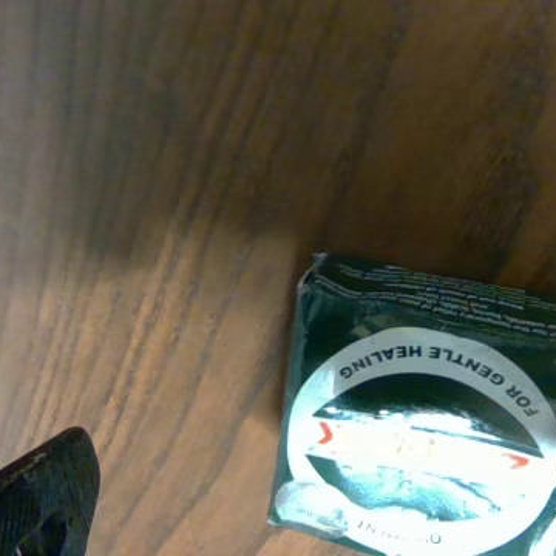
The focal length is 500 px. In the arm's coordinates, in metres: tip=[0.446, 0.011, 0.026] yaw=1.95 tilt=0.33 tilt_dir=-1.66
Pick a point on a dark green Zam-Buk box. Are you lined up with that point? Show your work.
Dark green Zam-Buk box: at (448, 368)
Where the gripper would land: (336, 431)
Error right in the image ≈ 0.021 m
Error up in the image ≈ 0.017 m
Image right, in the arm's axes = (cos(yaw), sin(yaw)) = (cos(1.95), sin(1.95)) = (-0.370, 0.929)
Image up, in the arm's axes = (-sin(yaw), cos(yaw)) = (-0.929, -0.370)
Move = error right * image right + error up * image up = 0.021 * (-0.370, 0.929) + 0.017 * (-0.929, -0.370) = (-0.024, 0.013) m
Target = tip + move = (0.446, 0.011) + (-0.024, 0.013) = (0.422, 0.024) m
Length of the move = sqrt((-0.024)^2 + 0.013^2) = 0.027 m
Lined up (within 0.02 m)? 0.027 >= 0.02, so no
